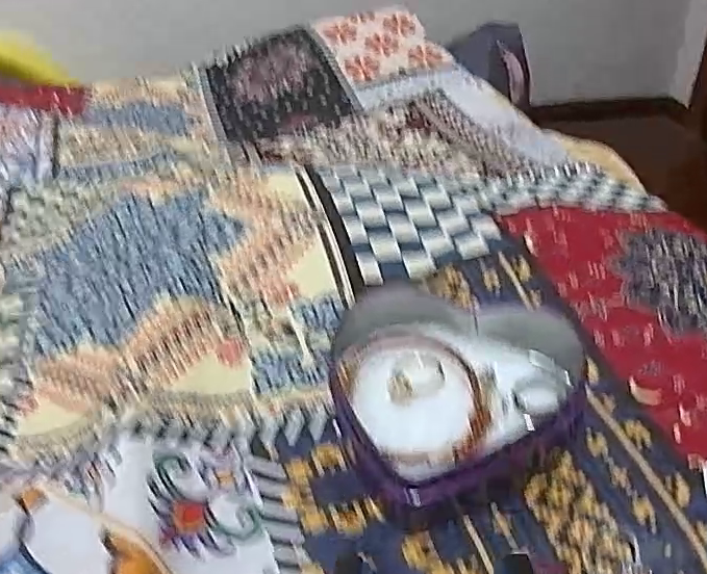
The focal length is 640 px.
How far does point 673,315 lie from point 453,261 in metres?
0.116

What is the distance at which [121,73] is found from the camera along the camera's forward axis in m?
1.299

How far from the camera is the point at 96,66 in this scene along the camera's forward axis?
126.2cm

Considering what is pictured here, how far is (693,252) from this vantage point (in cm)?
33.4

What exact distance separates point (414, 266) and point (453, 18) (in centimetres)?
142.1

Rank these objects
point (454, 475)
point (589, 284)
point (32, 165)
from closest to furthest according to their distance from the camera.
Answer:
1. point (454, 475)
2. point (589, 284)
3. point (32, 165)

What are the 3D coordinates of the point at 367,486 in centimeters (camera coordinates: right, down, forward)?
(0.4, 7.2, 22.3)

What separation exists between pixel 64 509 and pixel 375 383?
0.129 metres

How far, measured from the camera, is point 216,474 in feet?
0.770

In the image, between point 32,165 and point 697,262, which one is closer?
point 697,262

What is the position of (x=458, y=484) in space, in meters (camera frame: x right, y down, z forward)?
(0.034, 0.064, 0.201)

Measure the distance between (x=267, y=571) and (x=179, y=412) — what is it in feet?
0.257

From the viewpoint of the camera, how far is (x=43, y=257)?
351 millimetres

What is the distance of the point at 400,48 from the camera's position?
0.726 meters

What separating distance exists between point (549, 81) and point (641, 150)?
0.371 meters

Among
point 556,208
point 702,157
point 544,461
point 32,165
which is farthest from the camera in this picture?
point 702,157

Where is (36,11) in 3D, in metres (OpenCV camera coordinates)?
(-0.663, -0.599, 1.133)

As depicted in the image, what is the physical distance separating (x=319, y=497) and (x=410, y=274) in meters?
0.140

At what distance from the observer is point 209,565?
0.664 ft

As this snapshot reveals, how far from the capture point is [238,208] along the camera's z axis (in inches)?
14.16

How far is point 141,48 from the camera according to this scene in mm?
1285

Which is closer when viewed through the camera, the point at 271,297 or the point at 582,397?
the point at 582,397

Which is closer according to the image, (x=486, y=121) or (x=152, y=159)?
(x=152, y=159)
